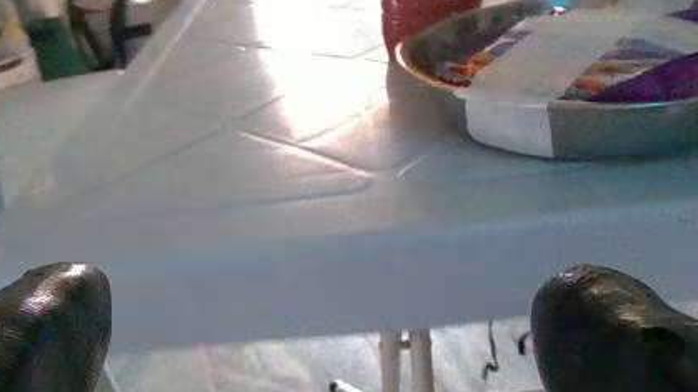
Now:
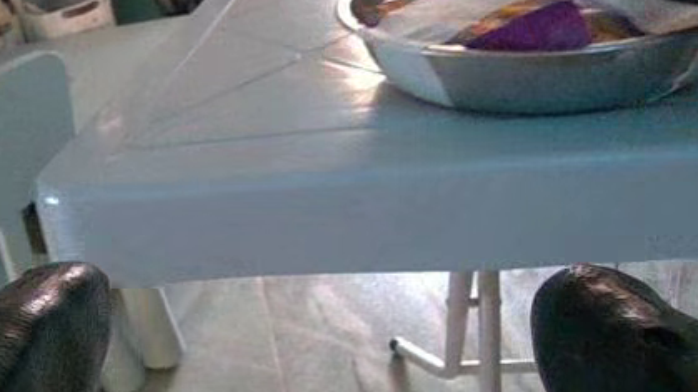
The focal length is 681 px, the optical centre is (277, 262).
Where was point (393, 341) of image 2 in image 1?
[333, 383]
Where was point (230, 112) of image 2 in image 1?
[158, 183]
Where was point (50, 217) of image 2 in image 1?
out of view
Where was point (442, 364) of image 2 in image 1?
out of view
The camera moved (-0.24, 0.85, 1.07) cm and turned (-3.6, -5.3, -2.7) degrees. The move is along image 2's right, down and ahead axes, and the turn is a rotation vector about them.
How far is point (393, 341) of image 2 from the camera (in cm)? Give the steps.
Same point in image 1: (333, 383)
Lens distortion: small
Corrected for the turn = (333, 383) rotated by (3.6, 5.3, 2.7) degrees = (391, 344)
Shift in y = 344 − 341 = 3 px, too small to triangulate
Depth ≈ 120.8 cm
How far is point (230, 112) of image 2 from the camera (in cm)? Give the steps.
Same point in image 1: (158, 183)
Lens distortion: small
Corrected for the turn = (158, 183) rotated by (3.6, 5.3, 2.7) degrees = (226, 136)
Shift in y = 136 − 112 = 24 px
Pixels from centre = 136 − 262 = -126 px
Depth = (focal length × move down − pixels from centre × move ahead) ÷ shift = (681 × 0.85 − (-126) × 1.07) ÷ 24 = (578.85 − (-134.82)) ÷ 24 = 713.67 ÷ 24 = 29.7 cm
